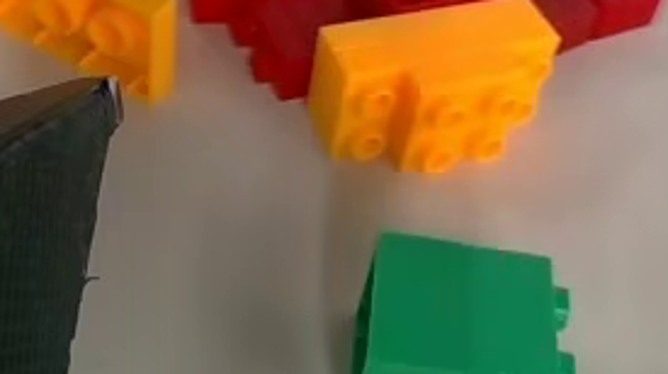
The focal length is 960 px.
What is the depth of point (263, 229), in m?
0.23
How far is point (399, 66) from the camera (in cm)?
23.4
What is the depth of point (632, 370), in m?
0.21
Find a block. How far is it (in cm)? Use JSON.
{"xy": [462, 343], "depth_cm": 18.0}
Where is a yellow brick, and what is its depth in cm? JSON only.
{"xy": [433, 83], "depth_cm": 23.2}
